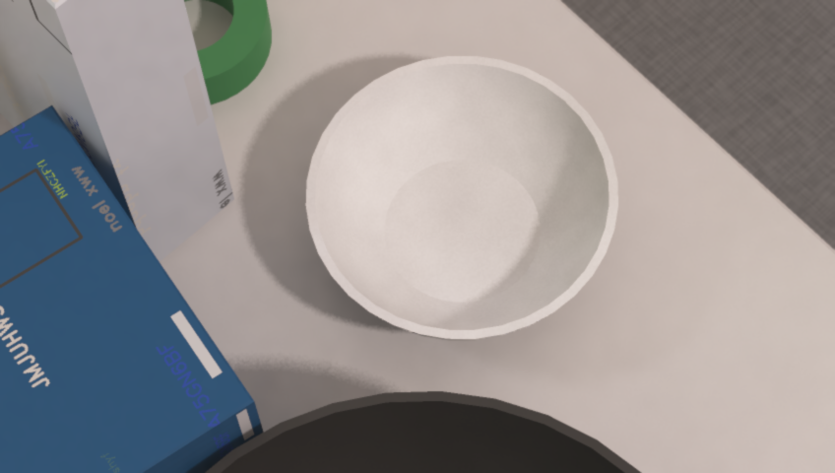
Prompt: Work out how far the bowl at <462, 197> is from the camera's viewpoint. (Unit: inches) Number only.
Response: 27.0

Prompt: Estimate the distance that separates the point at <81, 348> and the bowl at <462, 197>. (Unit: inches) Number only.
Response: 6.4

Prompt: what is distance of the point at <81, 348> to the camera
(Unit: inches) Number only.
Response: 22.8

Prompt: Please compare the point at <439, 417> and the point at <644, 197> and say which is nearer to the camera.
Response: point at <439, 417>

Prompt: Camera distance of the point at <114, 322>? (Unit: inches) Number only.
Response: 22.9

Prompt: Need depth of the point at <226, 450> from the camera. (Unit: inches) Number only.
Response: 23.3

Prompt: How far is the point at <114, 322> away from the point at <200, 88>? (Unit: inches) Number only.
Response: 3.2

